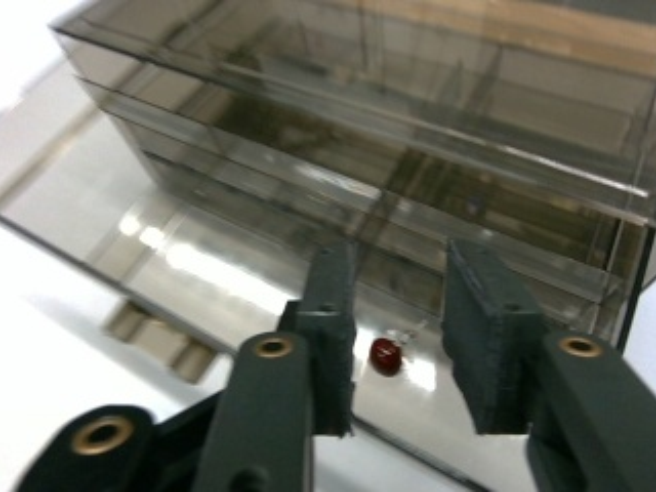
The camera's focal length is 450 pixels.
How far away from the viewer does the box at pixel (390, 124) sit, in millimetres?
133 millimetres

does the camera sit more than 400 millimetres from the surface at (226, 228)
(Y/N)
N

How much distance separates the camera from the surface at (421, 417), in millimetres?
184 millimetres

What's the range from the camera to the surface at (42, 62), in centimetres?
37.0 centimetres

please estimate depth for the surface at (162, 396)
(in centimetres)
20.6 centimetres

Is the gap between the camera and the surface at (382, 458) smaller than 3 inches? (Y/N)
N

